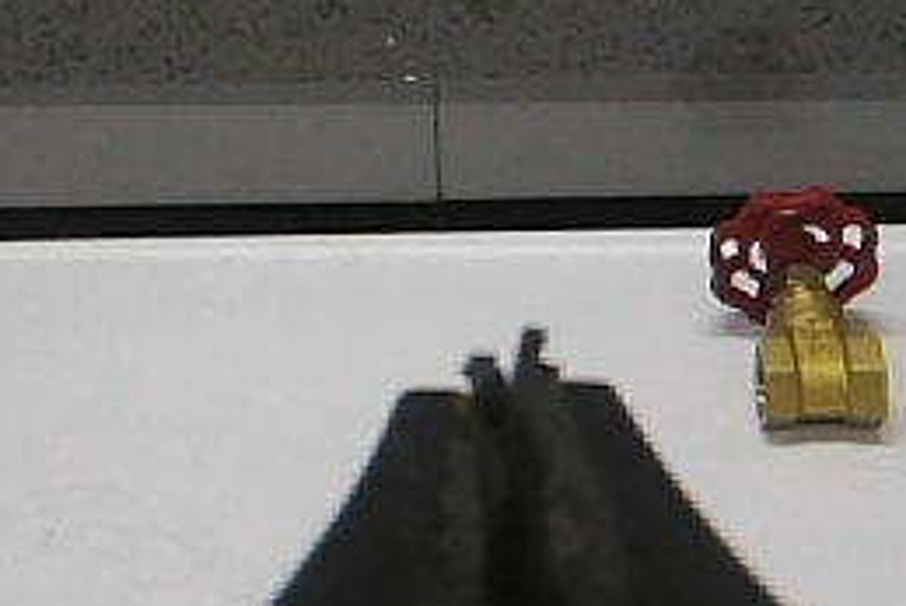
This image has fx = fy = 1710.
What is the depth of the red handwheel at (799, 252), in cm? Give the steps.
Real span ≈ 5.0 cm
Edges: (712, 263), (875, 243)
Apparent span = √((875 - 712)² + (263 - 243)²) = 164 px
Depth = focal length × real span / apparent span = 1710 × 5.0 / 164 = 52.1 cm
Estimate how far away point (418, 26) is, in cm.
57.4
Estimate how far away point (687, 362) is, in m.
0.517
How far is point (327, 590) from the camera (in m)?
0.090
